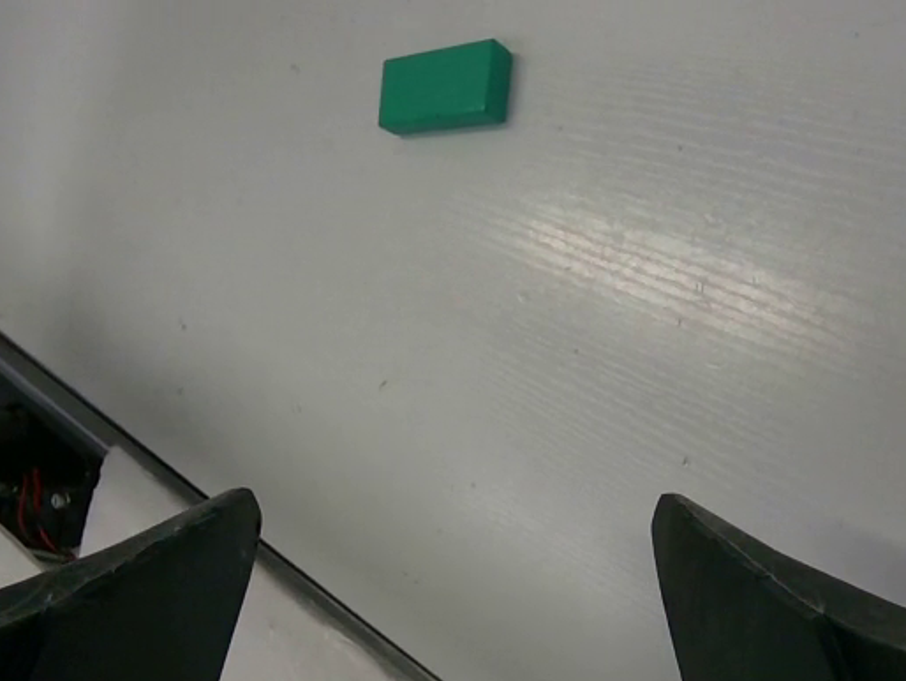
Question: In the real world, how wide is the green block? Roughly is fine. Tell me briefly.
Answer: 3 centimetres wide.

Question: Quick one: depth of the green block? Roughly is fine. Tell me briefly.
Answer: Estimated at 29 centimetres.

